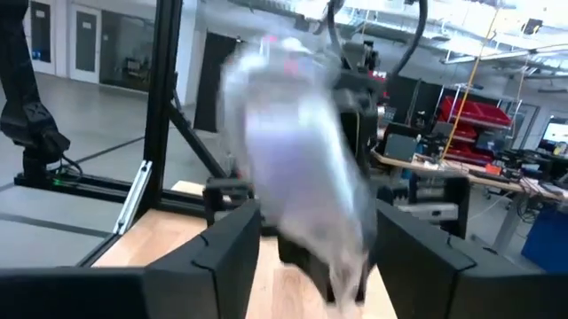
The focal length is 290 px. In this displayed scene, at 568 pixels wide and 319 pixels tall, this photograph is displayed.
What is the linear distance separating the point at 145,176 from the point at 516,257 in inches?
135.71

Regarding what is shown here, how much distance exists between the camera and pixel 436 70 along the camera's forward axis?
15.770 feet

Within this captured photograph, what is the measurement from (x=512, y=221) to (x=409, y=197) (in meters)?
3.140

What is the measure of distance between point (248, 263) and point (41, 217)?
242.1 cm

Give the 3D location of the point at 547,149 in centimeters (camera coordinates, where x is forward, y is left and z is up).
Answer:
(442.9, -408.7, 17.3)

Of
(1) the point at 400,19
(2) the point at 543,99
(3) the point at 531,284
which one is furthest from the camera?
(2) the point at 543,99

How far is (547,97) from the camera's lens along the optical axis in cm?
469.7

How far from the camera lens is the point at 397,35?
4552 millimetres

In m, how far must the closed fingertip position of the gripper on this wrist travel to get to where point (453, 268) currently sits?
0.057

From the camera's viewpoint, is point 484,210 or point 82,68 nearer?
point 484,210

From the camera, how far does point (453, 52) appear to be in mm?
4744

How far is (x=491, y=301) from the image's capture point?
4.9cm

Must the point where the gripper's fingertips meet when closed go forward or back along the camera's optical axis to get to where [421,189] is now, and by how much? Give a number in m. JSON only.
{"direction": "forward", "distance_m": 0.096}

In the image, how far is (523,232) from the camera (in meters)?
3.067

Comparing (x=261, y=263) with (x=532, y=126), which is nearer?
(x=261, y=263)

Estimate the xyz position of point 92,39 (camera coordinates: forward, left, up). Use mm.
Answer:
(4611, 3136, 1971)

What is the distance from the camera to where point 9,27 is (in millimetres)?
469

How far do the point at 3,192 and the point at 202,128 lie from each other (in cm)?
250.6

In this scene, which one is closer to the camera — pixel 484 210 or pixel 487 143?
pixel 484 210

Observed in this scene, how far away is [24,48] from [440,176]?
2.222 feet

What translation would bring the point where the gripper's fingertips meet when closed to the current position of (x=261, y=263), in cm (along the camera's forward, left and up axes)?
(40.7, 5.4, -16.8)

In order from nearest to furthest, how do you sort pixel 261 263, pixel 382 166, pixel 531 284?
pixel 531 284 → pixel 261 263 → pixel 382 166

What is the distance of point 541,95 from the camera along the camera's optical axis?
4.708 m

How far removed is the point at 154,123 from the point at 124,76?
5089 millimetres

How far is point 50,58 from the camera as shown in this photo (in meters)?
4.577

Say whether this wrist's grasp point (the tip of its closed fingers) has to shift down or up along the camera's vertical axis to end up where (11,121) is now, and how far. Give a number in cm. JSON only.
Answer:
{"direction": "up", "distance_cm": 9.1}

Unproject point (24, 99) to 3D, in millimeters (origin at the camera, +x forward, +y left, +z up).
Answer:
(521, 480, 112)
